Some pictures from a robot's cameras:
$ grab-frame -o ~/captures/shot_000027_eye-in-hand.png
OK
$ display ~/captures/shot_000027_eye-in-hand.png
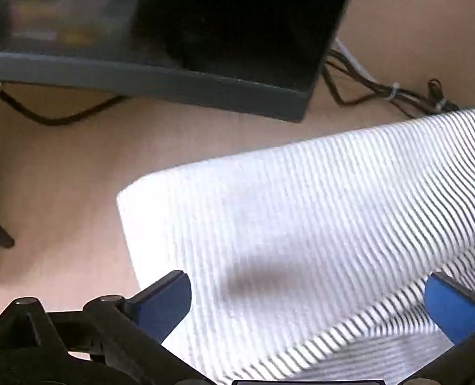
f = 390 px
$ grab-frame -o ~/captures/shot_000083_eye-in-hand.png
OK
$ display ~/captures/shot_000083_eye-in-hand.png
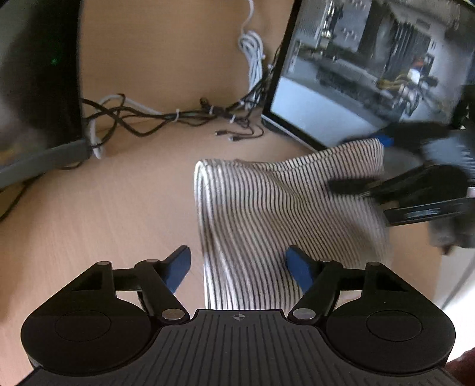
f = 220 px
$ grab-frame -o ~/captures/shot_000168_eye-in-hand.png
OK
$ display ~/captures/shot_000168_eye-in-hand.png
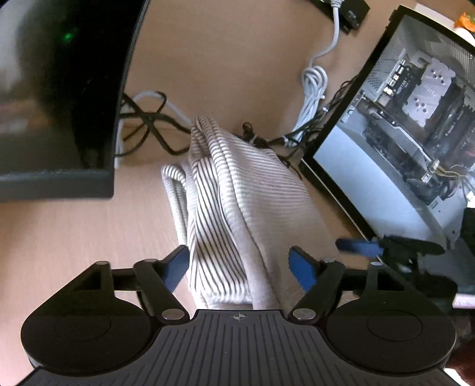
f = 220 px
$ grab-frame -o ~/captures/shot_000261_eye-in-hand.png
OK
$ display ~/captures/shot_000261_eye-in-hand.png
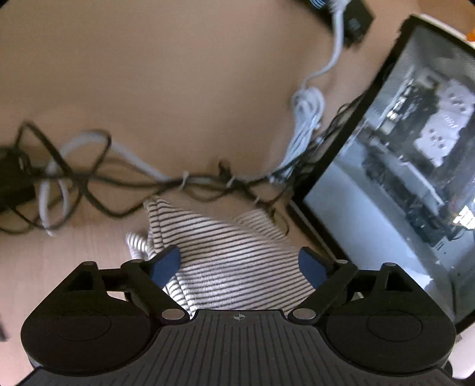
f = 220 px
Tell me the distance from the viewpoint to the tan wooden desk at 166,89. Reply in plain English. The distance from the camera to the tan wooden desk at 166,89 is 199 mm.
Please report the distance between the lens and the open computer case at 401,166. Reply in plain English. The open computer case at 401,166 appears at a camera distance of 241 mm.
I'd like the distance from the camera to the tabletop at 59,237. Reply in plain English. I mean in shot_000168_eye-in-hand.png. The estimated depth of the tabletop at 59,237 from the camera is 141 mm.
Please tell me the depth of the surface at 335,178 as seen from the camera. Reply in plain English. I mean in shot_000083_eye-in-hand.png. The estimated depth of the surface at 335,178 from the camera is 186 mm.
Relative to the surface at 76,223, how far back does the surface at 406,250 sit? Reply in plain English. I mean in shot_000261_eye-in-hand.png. Relative to the surface at 76,223, the surface at 406,250 is further back by 58 mm.
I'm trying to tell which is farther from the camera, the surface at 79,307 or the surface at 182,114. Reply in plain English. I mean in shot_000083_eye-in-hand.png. Comparing the surface at 182,114 and the surface at 79,307, the more distant object is the surface at 182,114.
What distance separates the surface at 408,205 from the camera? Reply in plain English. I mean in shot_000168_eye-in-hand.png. The range from the camera to the surface at 408,205 is 275 mm.
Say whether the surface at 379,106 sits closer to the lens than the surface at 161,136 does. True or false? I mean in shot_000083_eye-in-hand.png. true
